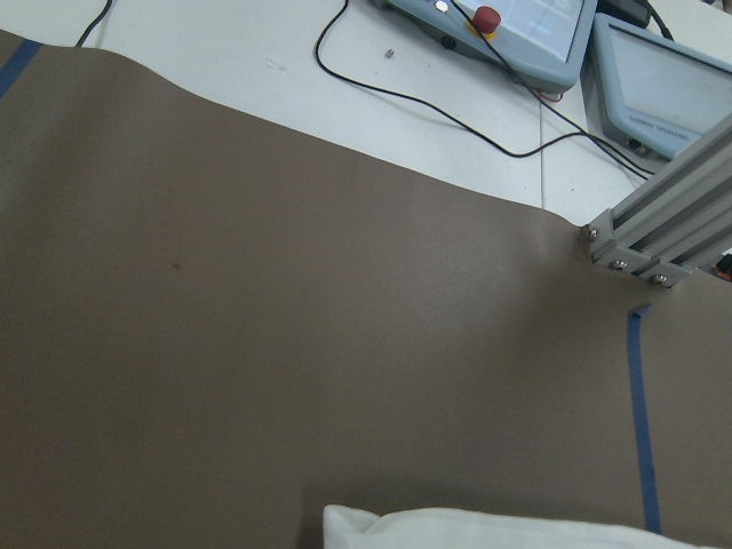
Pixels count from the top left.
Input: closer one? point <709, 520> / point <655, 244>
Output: The closer one is point <709, 520>.
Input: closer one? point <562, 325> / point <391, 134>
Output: The closer one is point <562, 325>.
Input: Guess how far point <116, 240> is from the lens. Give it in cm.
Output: I'd estimate 26.5cm.
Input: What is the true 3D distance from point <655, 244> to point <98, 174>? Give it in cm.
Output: About 33.2cm.
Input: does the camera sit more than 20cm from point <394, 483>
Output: Yes.
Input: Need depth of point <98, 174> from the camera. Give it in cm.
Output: Roughly 27.9cm from the viewpoint.
